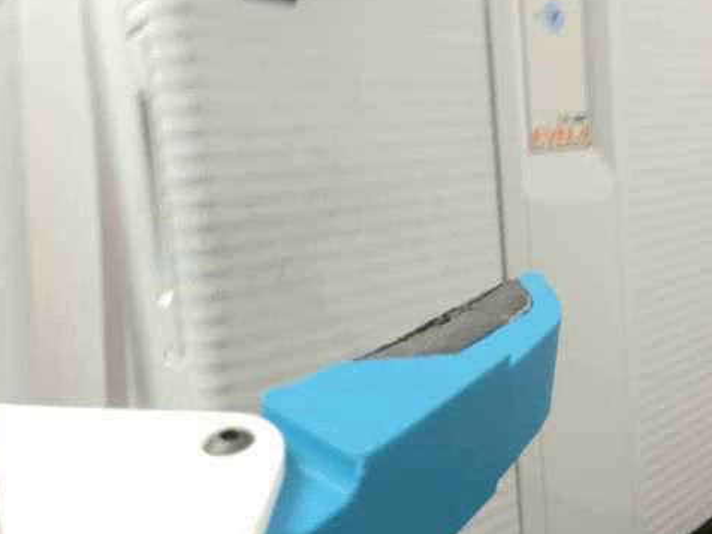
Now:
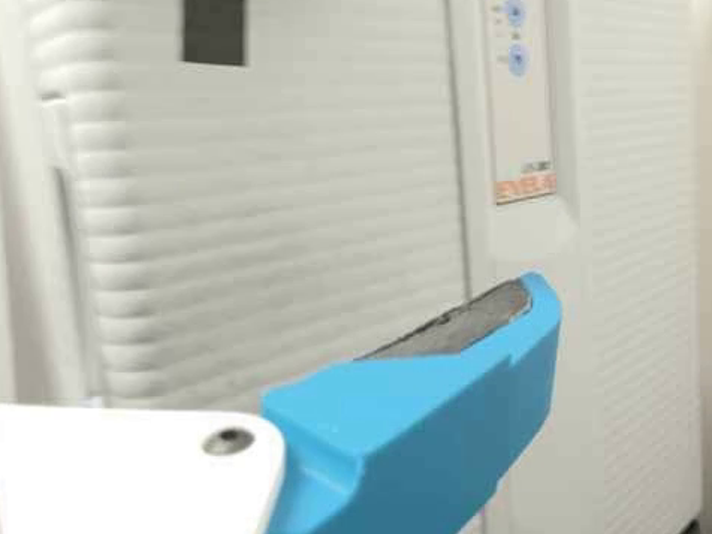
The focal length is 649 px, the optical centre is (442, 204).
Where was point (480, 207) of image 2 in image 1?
[516, 153]
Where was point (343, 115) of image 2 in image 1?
[385, 56]
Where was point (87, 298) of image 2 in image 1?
[163, 208]
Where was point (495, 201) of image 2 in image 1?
[530, 149]
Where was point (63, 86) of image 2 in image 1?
[144, 15]
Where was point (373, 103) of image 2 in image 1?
[413, 47]
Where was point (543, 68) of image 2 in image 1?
[580, 26]
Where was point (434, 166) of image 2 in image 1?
[470, 110]
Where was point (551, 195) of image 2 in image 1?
[586, 147]
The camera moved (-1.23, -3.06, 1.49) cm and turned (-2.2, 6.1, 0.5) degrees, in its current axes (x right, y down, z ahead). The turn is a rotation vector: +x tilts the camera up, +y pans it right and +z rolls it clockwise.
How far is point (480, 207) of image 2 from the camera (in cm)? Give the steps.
In image 1: (516, 153)
Lens distortion: small
With the camera's turn undone = (516, 153) rotated by (2.2, -6.1, -0.5) degrees = (446, 128)
Parallax in y = 128 - 207 = -79 px
Pixels from centre = 128 - 204 = -76 px
Depth = (focal length · move down - pixels from centre · move ahead) / parallax = (649 · (-3.06) - (-76) · 1.49) / (-79) = (-1985.94 - (-113.24)) / (-79) = -1872.7 / (-79) = 23.7 cm
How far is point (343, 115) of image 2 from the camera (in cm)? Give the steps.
In image 1: (385, 56)
Lens distortion: small
With the camera's turn undone = (385, 56) rotated by (2.2, -6.1, -0.5) degrees = (312, 28)
Parallax in y = 28 - 115 = -87 px
Pixels from centre = 28 - 204 = -176 px
Depth = (focal length · move down - pixels from centre · move ahead) / parallax = (649 · (-3.06) - (-176) · 1.49) / (-87) = (-1985.94 - (-262.24)) / (-87) = -1723.7 / (-87) = 19.8 cm
